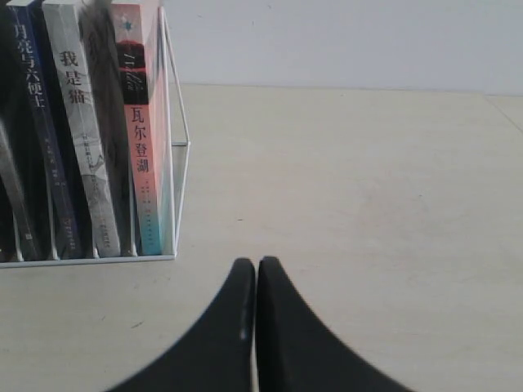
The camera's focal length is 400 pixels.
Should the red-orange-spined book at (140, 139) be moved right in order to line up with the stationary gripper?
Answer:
Yes.
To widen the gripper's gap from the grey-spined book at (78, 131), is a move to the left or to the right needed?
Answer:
right
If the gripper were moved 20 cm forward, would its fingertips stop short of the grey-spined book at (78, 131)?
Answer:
No.
